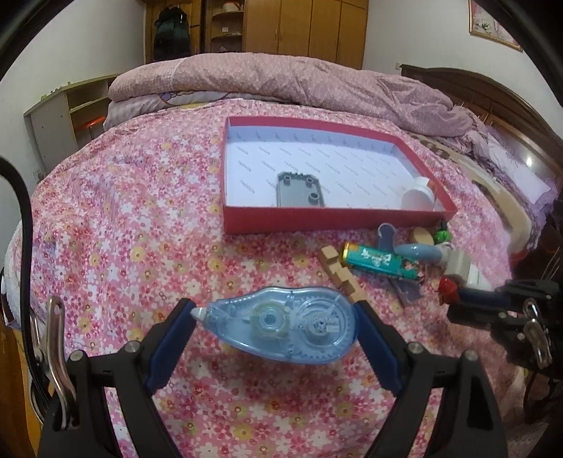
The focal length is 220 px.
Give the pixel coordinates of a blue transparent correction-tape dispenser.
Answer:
(280,325)

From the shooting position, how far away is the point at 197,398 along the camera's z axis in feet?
0.321

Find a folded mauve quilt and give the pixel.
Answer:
[282,76]

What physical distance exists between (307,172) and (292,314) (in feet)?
0.601

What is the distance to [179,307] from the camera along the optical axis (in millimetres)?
96

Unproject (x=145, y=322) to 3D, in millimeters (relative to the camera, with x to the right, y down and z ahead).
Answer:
(-89, 60, 114)

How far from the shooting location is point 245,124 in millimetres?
268

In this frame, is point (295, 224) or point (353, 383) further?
point (295, 224)

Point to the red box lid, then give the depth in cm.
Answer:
(317, 218), 17.8 cm

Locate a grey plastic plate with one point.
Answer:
(299,189)

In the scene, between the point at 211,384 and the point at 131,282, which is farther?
the point at 131,282

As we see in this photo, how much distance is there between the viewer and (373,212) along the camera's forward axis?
18.1 centimetres

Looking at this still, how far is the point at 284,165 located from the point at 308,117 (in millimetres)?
300

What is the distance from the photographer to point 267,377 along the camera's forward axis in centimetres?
11.6

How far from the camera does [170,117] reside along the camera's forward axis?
0.425 metres

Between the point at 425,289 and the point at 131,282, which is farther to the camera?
the point at 425,289

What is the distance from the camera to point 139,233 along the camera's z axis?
0.148 meters

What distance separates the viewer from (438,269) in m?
0.192

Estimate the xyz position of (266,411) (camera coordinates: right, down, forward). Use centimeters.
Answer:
(-0.8, 11.2, 10.1)

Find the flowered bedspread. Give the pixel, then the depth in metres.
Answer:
(138, 230), 0.149 metres

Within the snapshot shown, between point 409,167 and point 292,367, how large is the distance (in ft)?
1.076

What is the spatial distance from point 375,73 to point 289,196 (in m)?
0.957
